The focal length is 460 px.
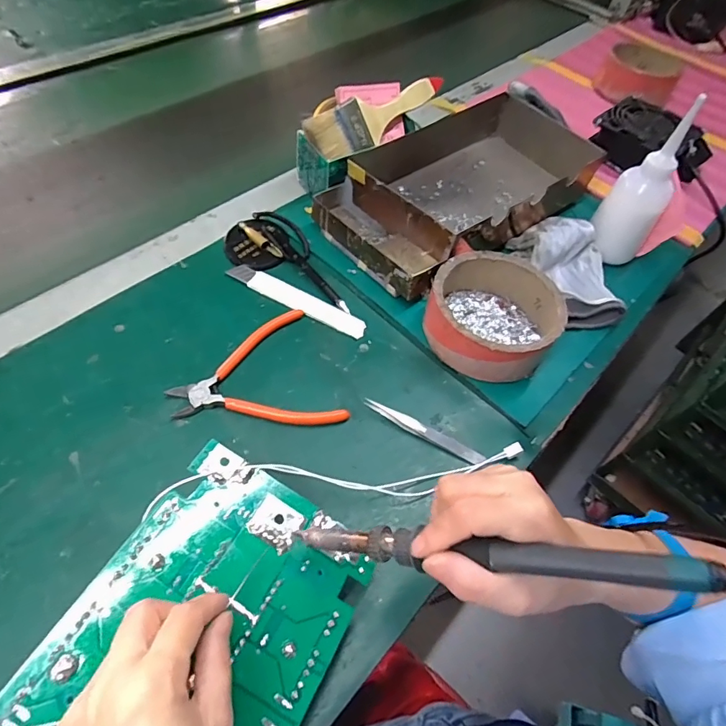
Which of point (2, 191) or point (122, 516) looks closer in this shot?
point (122, 516)

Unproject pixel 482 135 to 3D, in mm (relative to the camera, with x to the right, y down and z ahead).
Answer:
(164, -312, 626)

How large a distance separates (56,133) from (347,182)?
1.348ft

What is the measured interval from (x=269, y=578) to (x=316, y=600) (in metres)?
0.032

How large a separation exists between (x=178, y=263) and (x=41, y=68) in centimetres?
48.1

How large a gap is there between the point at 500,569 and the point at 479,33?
3.831ft

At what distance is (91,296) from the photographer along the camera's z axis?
45.0 cm

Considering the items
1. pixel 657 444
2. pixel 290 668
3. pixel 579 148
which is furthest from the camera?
pixel 657 444

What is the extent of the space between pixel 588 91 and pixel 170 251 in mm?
728

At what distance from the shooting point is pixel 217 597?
0.234 meters

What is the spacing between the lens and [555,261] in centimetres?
49.8

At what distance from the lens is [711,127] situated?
0.854 m

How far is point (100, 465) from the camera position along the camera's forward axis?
0.360 meters

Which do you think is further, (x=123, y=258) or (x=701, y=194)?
(x=701, y=194)

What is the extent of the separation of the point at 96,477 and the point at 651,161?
58.9 cm

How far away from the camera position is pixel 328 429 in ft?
1.292

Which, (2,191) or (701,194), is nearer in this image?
(2,191)

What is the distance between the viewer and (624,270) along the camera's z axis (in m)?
0.541

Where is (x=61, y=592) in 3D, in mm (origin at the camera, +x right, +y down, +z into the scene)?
(-208, 158, 314)

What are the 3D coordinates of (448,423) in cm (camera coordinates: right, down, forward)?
(7.6, 5.4, 40.4)

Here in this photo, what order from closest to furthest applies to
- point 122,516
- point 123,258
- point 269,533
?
point 269,533 → point 122,516 → point 123,258

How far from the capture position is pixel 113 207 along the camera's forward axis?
54.6cm

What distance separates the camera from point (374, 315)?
1.515ft
